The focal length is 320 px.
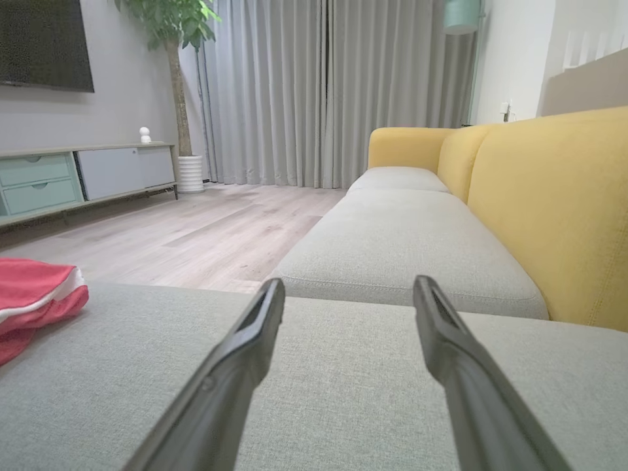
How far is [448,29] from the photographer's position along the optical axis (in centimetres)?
279.0

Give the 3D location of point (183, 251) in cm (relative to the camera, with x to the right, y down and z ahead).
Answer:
(-69.0, 8.9, 178.6)

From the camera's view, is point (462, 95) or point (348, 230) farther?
point (462, 95)

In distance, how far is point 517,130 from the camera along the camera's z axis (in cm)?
103.2

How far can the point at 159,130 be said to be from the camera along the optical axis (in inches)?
132.44

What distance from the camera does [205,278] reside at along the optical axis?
4.789ft

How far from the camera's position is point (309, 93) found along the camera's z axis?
3657 mm

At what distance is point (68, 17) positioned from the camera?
233.8 cm

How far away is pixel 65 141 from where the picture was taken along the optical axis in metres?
2.488

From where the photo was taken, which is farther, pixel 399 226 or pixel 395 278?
pixel 399 226

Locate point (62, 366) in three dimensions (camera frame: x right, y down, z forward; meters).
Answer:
(-0.252, 0.132, 0.330)

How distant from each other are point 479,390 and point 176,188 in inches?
131.33

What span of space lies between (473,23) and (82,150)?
10.090 ft

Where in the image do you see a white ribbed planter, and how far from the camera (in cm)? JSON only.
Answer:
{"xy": [191, 174], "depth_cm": 337.9}

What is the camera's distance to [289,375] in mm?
304

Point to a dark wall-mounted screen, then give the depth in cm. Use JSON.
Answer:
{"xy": [4, 39], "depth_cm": 197.0}

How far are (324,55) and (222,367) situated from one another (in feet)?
12.934

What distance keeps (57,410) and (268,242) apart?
165.8 centimetres

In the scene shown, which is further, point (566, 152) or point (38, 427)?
point (566, 152)

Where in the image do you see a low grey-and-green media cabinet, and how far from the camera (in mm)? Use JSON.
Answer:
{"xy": [44, 176], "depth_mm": 2010}
